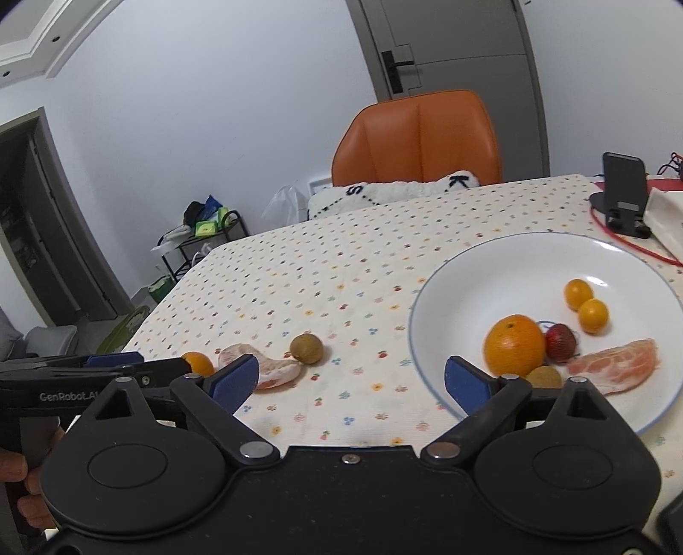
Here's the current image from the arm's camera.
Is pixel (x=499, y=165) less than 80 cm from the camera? Yes.
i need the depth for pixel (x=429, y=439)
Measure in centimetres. Approx. 17.3 cm.
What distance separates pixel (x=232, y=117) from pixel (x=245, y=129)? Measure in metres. Approx. 0.119 m.
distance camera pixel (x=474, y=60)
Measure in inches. Approx. 48.5 in.
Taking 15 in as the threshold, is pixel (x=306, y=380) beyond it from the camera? No.
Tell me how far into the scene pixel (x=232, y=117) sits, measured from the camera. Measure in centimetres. Approx. 157.3 cm.
